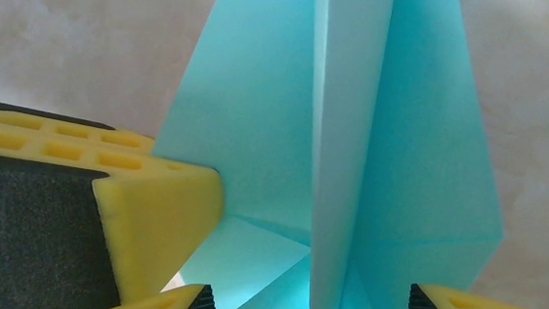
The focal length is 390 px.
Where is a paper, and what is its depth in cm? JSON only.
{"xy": [304, 56], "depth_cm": 10.7}
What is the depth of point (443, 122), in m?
0.113
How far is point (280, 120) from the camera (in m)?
0.109
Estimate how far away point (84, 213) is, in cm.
7.6
